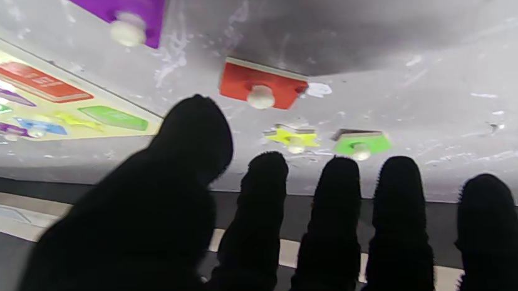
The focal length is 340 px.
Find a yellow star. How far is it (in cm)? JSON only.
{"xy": [298, 139], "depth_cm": 26.1}
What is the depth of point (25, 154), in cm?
52.2
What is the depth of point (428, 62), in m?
0.15
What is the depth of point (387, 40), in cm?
13.6
